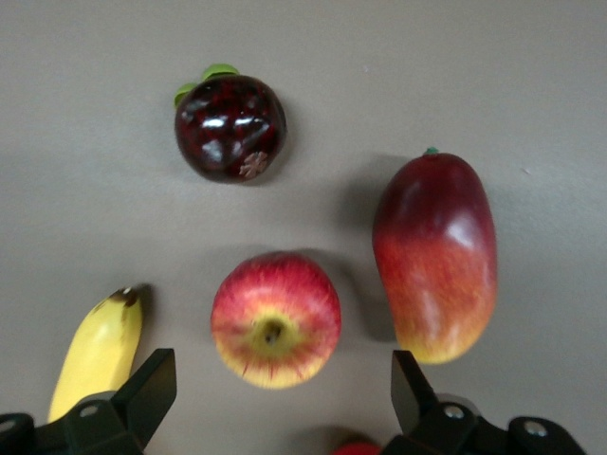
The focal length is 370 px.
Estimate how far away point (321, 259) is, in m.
0.246
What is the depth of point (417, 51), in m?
0.227
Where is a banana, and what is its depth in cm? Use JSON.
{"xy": [98, 362], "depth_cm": 22.2}
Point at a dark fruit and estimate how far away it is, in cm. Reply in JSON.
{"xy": [230, 122], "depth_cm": 18.4}
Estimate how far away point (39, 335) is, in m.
0.254
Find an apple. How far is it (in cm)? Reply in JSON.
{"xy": [277, 313], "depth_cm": 18.6}
